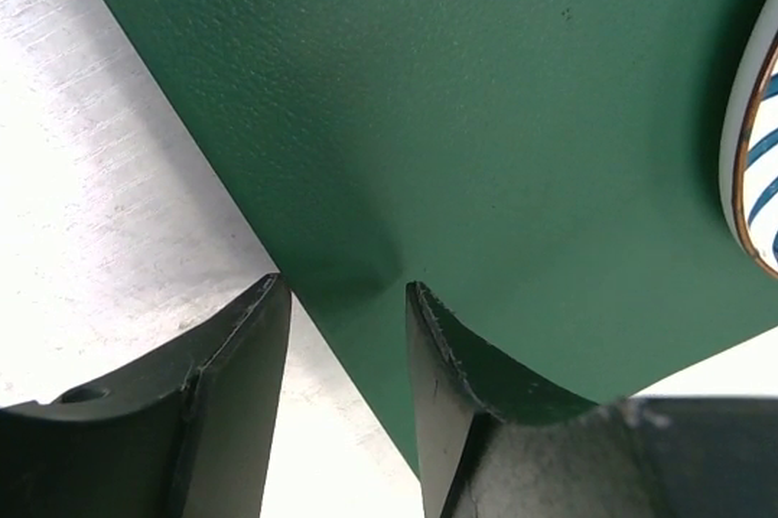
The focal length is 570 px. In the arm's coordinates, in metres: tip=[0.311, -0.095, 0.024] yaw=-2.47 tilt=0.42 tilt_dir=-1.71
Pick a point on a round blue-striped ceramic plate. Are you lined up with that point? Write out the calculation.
Round blue-striped ceramic plate: pixel (777, 126)
Where the gripper would land: (338, 274)
Offset right in the picture: about 0.137 m
Offset up in the picture: about 0.029 m
Picture right, in the arm's axes = (cos(yaw), sin(yaw)) = (cos(-2.47), sin(-2.47)) = (-0.783, -0.622)
Picture up, in the arm's axes = (-sin(yaw), cos(yaw)) = (0.622, -0.783)
Move = offset right * picture right + offset up * picture up = 0.137 * (-0.783, -0.622) + 0.029 * (0.622, -0.783) = (-0.089, -0.108) m
Goal = tip + move = (0.311, -0.095) + (-0.089, -0.108) = (0.222, -0.203) m
Length of the move = sqrt((-0.089)^2 + (-0.108)^2) = 0.140 m
Lined up (within 0.02 m)? 0.140 >= 0.02, so no
